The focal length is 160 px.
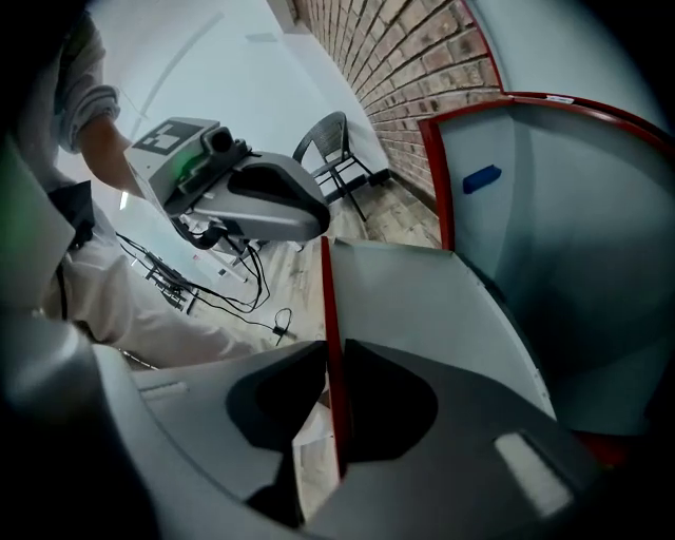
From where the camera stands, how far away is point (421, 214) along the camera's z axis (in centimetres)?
79.5

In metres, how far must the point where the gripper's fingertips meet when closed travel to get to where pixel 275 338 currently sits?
0.844

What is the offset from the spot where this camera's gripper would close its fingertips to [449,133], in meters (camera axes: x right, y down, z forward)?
(0.152, -0.223, 0.039)

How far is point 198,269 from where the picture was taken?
6.757 ft

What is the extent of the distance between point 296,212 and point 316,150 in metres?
1.362

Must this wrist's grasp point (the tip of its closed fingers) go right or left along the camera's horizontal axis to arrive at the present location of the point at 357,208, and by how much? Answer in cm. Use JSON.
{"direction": "right", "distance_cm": 12.8}

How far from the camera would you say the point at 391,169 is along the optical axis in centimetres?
113.4

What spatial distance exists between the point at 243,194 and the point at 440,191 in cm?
22.7

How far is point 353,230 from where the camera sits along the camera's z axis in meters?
1.041

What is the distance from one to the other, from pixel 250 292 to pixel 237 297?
0.745 ft

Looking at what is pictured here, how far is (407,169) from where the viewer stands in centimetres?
83.0

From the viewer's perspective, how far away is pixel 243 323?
105.2 centimetres

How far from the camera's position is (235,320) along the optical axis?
113.4cm

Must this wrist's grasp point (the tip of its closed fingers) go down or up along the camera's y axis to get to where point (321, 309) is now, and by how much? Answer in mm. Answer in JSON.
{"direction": "down", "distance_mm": 172}

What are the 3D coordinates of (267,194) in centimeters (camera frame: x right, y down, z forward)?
(-5.1, -5.0, 10.4)

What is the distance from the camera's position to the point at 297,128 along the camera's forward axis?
3.295 feet

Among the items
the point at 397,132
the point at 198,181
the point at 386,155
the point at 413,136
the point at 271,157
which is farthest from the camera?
the point at 386,155

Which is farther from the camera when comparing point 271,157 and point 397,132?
point 397,132

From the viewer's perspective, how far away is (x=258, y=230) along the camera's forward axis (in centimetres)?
10.5

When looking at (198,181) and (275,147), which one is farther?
(275,147)

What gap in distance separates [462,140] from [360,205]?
1.111 metres

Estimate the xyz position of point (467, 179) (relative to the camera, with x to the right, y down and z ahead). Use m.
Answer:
(0.191, -0.124, 0.179)

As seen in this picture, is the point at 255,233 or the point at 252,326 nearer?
the point at 255,233

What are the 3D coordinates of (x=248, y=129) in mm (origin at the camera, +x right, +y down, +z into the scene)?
(-745, -1122, 979)

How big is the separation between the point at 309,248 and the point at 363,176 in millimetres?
863

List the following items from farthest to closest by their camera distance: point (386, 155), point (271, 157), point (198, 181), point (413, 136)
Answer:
point (386, 155)
point (413, 136)
point (271, 157)
point (198, 181)

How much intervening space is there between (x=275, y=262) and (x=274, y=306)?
522 mm
